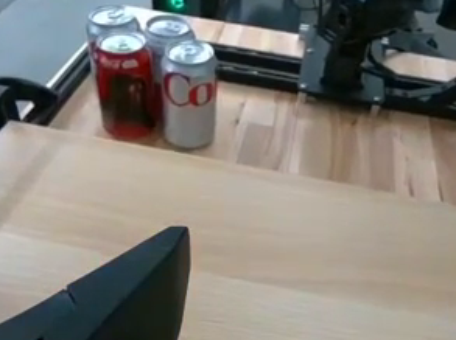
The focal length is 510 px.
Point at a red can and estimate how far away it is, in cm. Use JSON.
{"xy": [123, 56], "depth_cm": 56.3}
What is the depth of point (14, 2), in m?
2.662
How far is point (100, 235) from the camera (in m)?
0.337
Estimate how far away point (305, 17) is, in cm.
258.7
